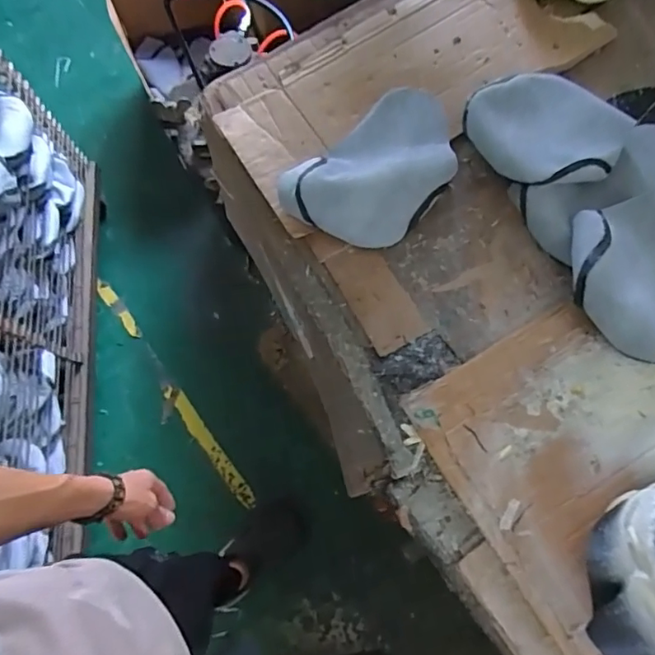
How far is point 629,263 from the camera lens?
0.640 m

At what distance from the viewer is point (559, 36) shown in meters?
0.796

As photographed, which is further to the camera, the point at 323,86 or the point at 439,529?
the point at 323,86

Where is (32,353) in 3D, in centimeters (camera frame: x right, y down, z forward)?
(-65.1, 5.5, 124.1)

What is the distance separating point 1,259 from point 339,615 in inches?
43.68

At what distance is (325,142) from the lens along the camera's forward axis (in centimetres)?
80.4

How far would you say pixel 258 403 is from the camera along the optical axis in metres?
1.471

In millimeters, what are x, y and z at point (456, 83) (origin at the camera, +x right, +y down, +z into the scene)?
(201, -378, 780)

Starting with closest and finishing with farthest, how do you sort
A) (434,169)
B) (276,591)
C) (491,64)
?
(434,169) → (491,64) → (276,591)

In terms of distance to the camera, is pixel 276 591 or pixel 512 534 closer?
pixel 512 534

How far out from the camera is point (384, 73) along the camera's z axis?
2.624 ft

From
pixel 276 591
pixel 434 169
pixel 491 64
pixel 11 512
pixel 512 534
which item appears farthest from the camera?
pixel 276 591

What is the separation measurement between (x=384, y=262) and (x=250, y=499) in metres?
0.871

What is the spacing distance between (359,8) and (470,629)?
1323 mm

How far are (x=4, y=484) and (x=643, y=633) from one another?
623 mm

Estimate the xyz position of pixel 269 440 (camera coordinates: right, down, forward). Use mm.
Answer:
(-148, 297, 1432)

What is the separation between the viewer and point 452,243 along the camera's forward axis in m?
0.727

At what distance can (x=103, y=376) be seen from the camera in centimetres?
155.5

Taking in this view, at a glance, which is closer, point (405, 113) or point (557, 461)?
point (557, 461)

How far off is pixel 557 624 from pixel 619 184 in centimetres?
56.9

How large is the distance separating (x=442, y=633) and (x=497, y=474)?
809 millimetres

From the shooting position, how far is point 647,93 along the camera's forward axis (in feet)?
2.507

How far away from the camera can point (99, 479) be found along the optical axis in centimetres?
62.3
